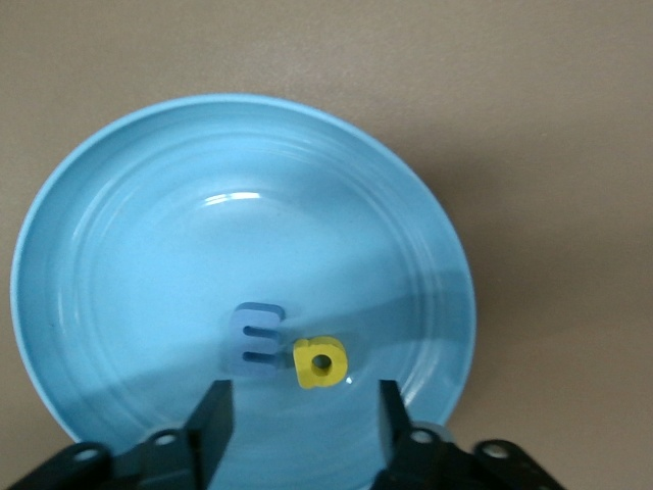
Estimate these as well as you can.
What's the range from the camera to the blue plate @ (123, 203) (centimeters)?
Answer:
16.9 centimeters.
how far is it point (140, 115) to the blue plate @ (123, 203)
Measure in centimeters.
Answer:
4.2 centimeters.
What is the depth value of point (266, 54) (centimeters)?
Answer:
16.2 centimeters.
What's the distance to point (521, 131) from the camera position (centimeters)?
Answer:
16.9 centimeters.
